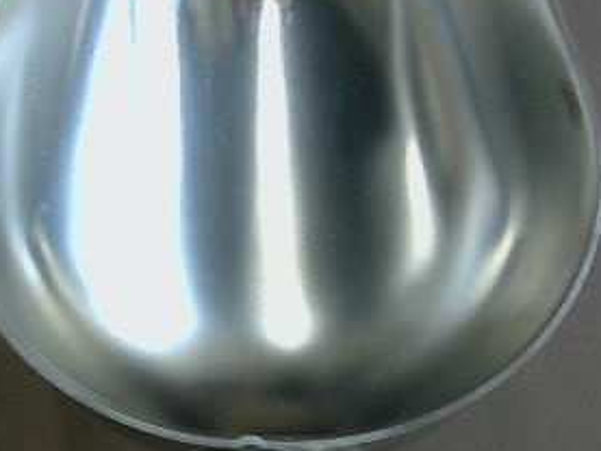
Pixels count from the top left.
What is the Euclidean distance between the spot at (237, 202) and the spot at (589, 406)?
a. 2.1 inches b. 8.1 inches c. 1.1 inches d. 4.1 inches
d. 4.1 inches
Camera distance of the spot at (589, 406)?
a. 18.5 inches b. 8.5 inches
b. 8.5 inches
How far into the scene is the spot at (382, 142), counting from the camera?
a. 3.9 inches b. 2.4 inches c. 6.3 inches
c. 6.3 inches
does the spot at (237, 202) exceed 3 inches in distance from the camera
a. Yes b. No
a. Yes
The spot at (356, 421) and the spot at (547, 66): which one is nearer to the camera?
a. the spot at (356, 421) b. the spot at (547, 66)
a. the spot at (356, 421)
